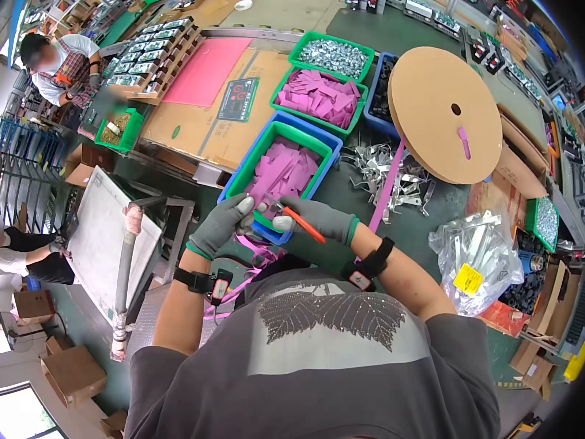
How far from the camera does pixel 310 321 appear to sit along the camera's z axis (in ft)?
0.745

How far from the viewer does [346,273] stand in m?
0.389

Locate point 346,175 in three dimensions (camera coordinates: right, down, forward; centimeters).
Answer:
(14.8, -11.9, 59.7)

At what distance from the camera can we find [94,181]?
0.743 m

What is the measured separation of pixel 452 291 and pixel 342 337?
0.470 meters

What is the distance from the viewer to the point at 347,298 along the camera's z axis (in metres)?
0.254

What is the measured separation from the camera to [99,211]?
729mm

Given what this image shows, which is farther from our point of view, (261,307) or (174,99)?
(174,99)

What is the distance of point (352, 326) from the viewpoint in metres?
0.209

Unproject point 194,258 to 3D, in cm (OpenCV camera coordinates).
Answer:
(-16.6, 6.7, 35.3)

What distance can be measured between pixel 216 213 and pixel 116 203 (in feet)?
2.310

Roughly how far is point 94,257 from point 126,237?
1.549 feet

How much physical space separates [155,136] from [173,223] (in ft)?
2.147

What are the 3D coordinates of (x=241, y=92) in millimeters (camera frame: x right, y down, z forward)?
(-168, -445, 678)

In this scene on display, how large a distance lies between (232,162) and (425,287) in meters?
0.608

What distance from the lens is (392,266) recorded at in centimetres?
33.0

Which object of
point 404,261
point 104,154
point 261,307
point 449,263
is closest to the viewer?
point 261,307

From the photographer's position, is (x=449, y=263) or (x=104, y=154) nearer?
(x=449, y=263)

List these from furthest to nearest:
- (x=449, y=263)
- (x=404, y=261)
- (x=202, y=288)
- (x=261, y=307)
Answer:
(x=449, y=263)
(x=202, y=288)
(x=404, y=261)
(x=261, y=307)

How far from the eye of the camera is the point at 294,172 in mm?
559

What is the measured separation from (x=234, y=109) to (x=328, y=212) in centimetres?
53.4

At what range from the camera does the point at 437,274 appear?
53.2 cm

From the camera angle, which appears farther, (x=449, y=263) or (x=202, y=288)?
(x=449, y=263)
